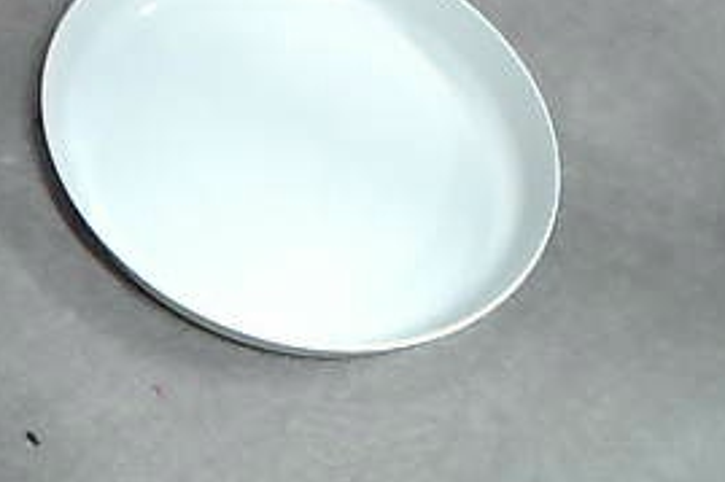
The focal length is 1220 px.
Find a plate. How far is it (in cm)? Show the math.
Location: (305, 144)
Edge pixels: (61, 21), (538, 260)
Size in the image = sqrt((538 - 61)^2 + (260 - 21)^2) = 534 px
True size: about 18.6 cm
Depth = focal length * true size / size in the image = 1220 * 18.6 / 534 = 42.5 cm
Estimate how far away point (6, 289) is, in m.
0.394
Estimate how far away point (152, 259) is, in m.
0.404
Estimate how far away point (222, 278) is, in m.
0.408
